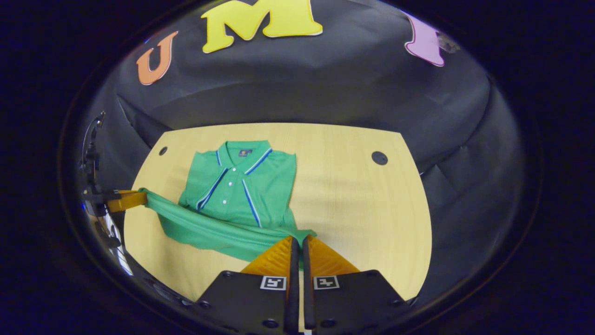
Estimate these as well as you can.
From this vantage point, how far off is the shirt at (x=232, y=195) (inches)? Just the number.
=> 13.2
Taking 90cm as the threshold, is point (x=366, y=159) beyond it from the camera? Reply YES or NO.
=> NO
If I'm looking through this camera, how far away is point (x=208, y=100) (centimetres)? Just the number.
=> 39.7
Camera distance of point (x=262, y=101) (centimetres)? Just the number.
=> 41.7
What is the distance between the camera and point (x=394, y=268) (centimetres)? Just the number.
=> 21.6
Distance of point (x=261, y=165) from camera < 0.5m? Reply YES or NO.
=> YES
